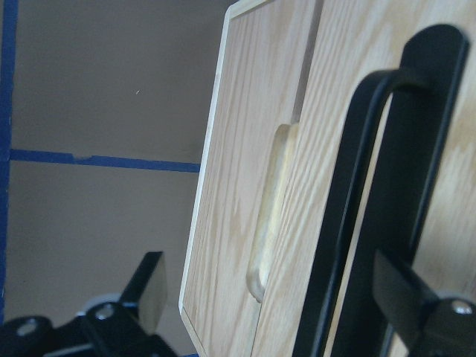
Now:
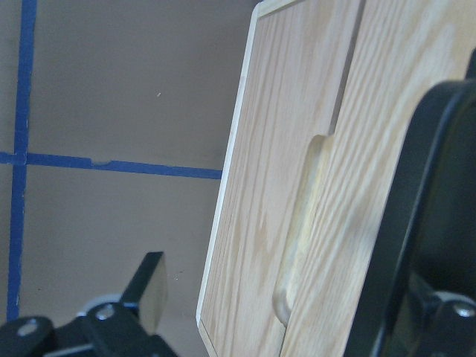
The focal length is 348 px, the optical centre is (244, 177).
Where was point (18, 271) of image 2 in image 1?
[3, 264]
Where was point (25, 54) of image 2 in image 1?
[7, 54]
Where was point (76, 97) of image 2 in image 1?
[57, 94]
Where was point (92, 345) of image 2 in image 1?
on the gripper
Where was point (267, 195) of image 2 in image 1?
[240, 183]
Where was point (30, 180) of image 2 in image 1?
[13, 175]
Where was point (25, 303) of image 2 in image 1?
[11, 295]
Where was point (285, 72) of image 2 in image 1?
[254, 69]
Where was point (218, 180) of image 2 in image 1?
[195, 173]
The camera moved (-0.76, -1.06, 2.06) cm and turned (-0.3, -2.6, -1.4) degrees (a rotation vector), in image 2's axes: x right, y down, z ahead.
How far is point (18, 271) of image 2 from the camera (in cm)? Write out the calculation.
Match in image 1: (3, 264)
Lens distortion: small
Without the rotation = (3, 264) rotated by (0.3, 2.6, 1.4) degrees = (24, 254)
Shift in y = 254 - 271 = -17 px
Pixels from centre = 254 - 177 = 77 px
Depth = (focal length · move down - pixels from centre · move ahead) / shift = (348 · (-1.06) - 77 · 2.06) / (-17) = (-368.88 - 158.62) / (-17) = -527.5 / (-17) = 31.0 cm
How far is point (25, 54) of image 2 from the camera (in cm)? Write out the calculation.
Match in image 1: (7, 54)
Lens distortion: small
Without the rotation = (7, 54) rotated by (0.3, 2.6, 1.4) degrees = (32, 50)
Shift in x = 32 - 25 = 7 px, too small to triangulate
Depth ≈ 27.5 cm
